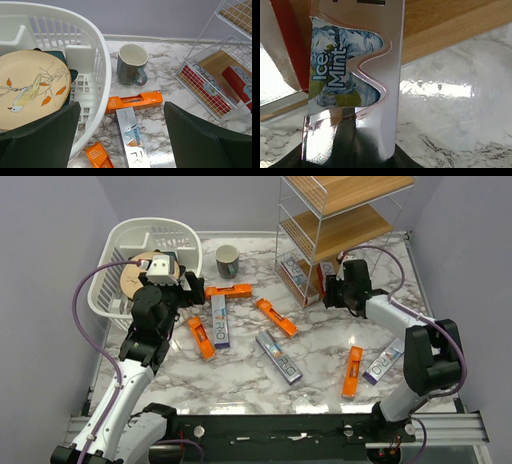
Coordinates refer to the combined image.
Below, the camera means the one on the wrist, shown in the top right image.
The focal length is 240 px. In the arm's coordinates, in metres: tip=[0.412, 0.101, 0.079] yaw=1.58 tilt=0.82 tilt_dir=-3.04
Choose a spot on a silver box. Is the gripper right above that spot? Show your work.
Silver box: pixel (357, 60)
Spot straight below the gripper: (348, 144)
Gap right in the picture ≈ 0.010 m
Gap up in the picture ≈ 0.046 m
Picture right, in the arm's axes = (cos(yaw), sin(yaw)) = (cos(1.58), sin(1.58)) = (-0.009, 1.000)
Picture up, in the arm's axes = (-sin(yaw), cos(yaw)) = (-1.000, -0.009)
Move = gap right × picture right + gap up × picture up = 0.010 × (-0.009, 1.000) + 0.046 × (-1.000, -0.009) = (-0.046, 0.010) m
New position = tip + move = (0.412, 0.101) + (-0.046, 0.010) = (0.366, 0.111) m
Length of the move = √((-0.046)² + 0.010²) = 0.047 m
Lined up (within 0.02 m)? 0.047 ≥ 0.02, so no
